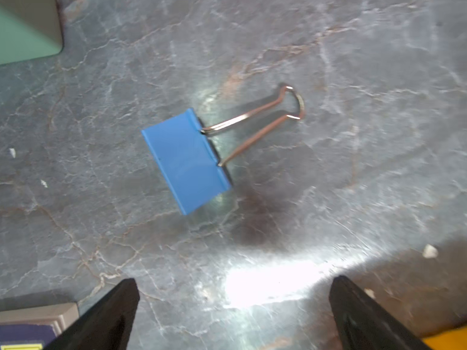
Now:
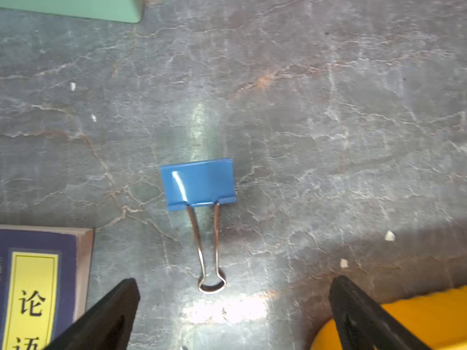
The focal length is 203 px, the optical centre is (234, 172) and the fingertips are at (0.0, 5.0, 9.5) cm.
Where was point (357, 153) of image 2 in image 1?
[373, 152]
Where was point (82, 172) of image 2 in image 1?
[49, 246]
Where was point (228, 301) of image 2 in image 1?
out of view
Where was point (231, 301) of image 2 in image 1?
out of view
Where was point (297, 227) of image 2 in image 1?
[303, 262]
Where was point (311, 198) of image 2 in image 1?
[316, 223]
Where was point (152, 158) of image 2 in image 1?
[116, 215]
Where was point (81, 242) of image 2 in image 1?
[61, 327]
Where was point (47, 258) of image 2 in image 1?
[32, 348]
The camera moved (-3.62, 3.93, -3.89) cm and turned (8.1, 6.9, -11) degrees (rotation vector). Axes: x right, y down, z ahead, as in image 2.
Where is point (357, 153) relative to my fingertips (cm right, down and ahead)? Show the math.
In image 1: (373, 152)
Lens distortion: small
Corrected for the turn = (373, 152) rotated by (-8.1, -6.9, 11) degrees = (339, 204)
Shift in y = 204 − 153 = 51 px
Pixels from centre = 204 − 172 = 32 px
Depth = (focal length × move down − pixels from centre × move ahead) / shift = (203 × 3.93 − 32 × (-3.89)) / 51 = (797.79 − (-124.48)) / 51 = 922.27 / 51 = 18.1 cm
Right of the camera = (x − centre x) × depth / focal length = (357 − 234) × 18.1 / 203 = 11.0 cm
Down from the camera = (y − centre y) × depth / focal length = (153 − 172) × 18.1 / 203 = -1.7 cm
From the fingertips = (right, down, depth) − fingertips = (11.0, -1.7, 18.1) − (0.0, 5.0, 9.5) = (11.0, -6.7, 8.6) cm
If I closed now, would that point be between the fingertips? no
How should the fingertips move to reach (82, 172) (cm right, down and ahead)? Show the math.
In image 1: (49, 246)
Lens distortion: small
Corrected for the turn = (49, 246) rotated by (-8.1, -6.9, 11) degrees = (-31, 246)
Shift in x = -31 − 82 = -113 px
Pixels from centre = -31 − 234 = -265 px
Depth = (focal length × move right − pixels from centre × move ahead) / shift = (203 × (-3.62) − (-265) × (-3.89)) / (-113) = (-734.86 − 1030.85) / (-113) = -1765.71 / (-113) = 15.6 cm
Right of the camera = (x − centre x) × depth / focal length = (82 − 234) × 15.6 / 203 = -11.7 cm
Down from the camera = (y − centre y) × depth / focal length = (172 − 172) × 15.6 / 203 = 0.0 cm
From the fingertips = (right, down, depth) − fingertips = (-11.7, 0.0, 15.6) − (0.0, 5.0, 9.5) = (-11.7, -5.0, 6.1) cm
If I closed now, would that point be between the fingertips? no
